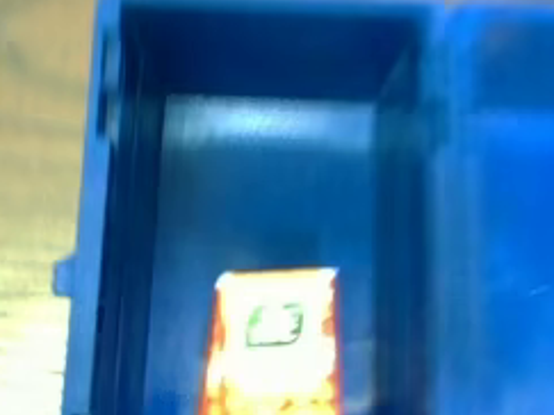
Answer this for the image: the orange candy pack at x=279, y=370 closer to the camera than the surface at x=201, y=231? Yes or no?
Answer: yes
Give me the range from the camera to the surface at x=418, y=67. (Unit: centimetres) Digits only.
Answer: 21.4
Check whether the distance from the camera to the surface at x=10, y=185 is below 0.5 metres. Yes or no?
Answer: yes
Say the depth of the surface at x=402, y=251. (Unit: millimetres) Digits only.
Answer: 227
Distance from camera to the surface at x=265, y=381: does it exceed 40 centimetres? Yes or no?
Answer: no
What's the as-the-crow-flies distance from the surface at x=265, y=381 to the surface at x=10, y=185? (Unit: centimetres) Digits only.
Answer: 12.8
